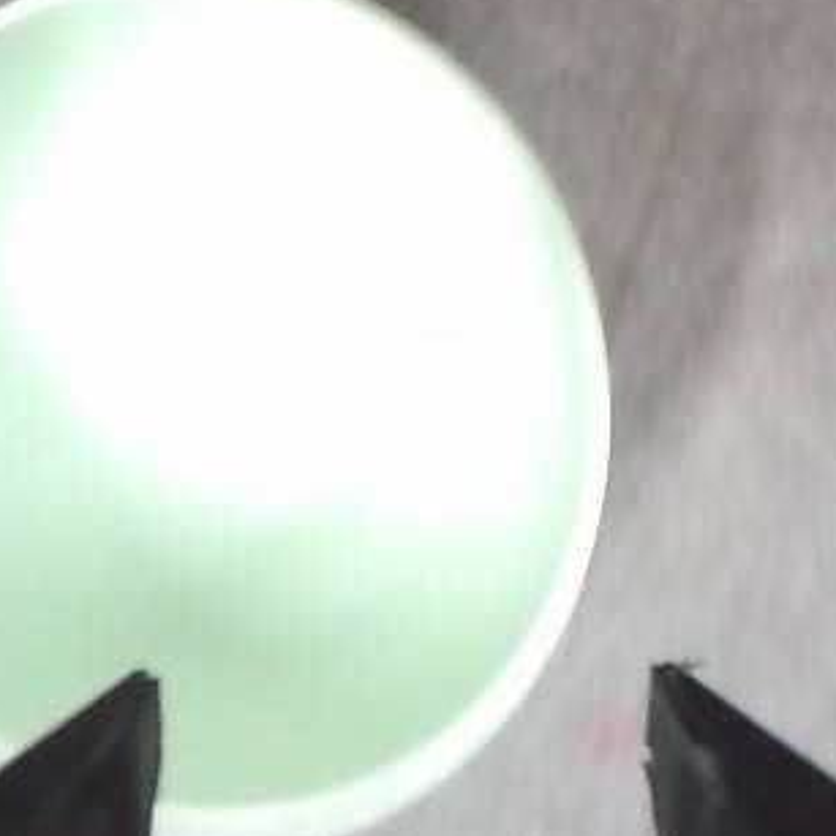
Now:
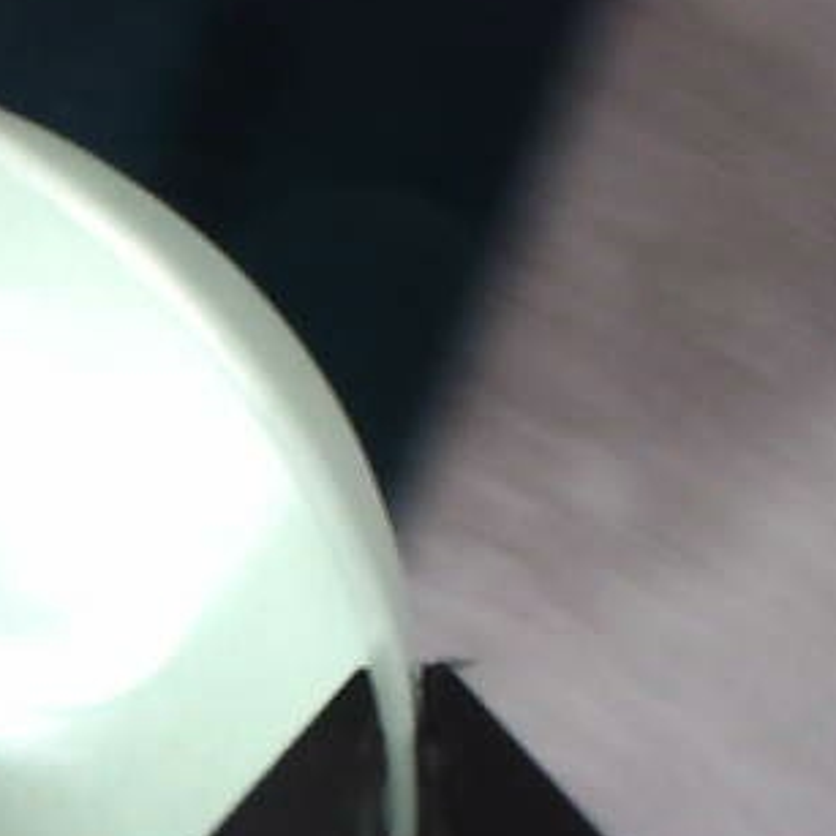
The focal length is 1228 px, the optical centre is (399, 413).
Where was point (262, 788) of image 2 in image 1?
on the gripper
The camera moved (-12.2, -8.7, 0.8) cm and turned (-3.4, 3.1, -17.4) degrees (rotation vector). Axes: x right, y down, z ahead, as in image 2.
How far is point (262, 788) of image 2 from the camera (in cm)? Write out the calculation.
Same point in image 1: it moves with the camera, so can't triangulate
Depth by eye ≈ 9.7 cm
